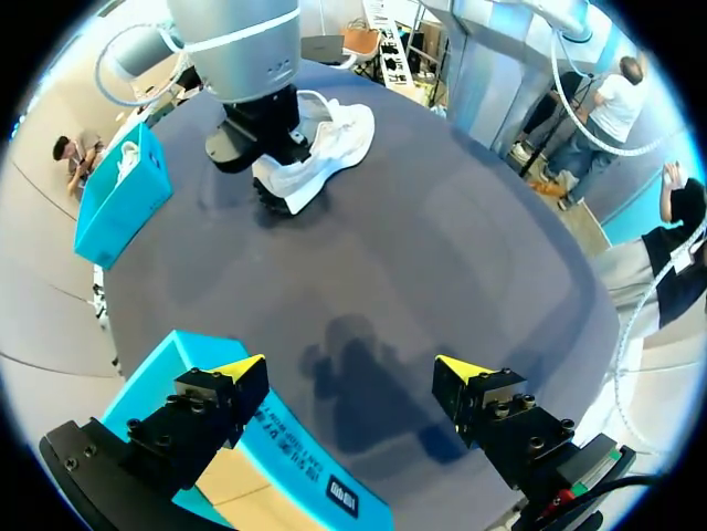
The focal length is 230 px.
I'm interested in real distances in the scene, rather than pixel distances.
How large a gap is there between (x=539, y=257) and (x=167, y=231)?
2.524ft

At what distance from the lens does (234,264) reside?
1.172ft

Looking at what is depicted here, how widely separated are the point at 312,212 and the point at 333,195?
50 millimetres

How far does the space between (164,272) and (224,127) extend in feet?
1.064

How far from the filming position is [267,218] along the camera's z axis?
383 mm

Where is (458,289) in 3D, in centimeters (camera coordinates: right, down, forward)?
(16.4, 2.8, 33.1)

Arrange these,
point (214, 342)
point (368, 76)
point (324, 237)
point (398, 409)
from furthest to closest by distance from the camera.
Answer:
point (368, 76), point (324, 237), point (398, 409), point (214, 342)

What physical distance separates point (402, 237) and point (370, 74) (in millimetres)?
2385

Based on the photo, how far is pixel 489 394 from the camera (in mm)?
66

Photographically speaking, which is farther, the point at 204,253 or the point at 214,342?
the point at 204,253

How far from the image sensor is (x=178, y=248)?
0.375 meters

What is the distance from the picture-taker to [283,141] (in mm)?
243

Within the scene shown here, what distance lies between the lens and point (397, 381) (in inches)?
11.51

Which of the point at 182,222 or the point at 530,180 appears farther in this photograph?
the point at 530,180

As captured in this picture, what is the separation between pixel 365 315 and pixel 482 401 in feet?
0.851

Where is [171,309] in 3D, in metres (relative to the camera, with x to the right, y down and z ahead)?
(-0.333, 0.071, 0.335)

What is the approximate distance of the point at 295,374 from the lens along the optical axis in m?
0.300

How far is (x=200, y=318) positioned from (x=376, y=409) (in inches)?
12.31

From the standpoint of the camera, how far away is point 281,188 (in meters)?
0.325

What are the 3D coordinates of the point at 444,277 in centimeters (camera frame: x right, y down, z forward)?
(14.2, 0.9, 33.7)

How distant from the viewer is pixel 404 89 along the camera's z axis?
5.564 feet

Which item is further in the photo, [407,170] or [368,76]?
[368,76]

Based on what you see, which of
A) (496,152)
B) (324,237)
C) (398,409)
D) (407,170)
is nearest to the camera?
(398,409)
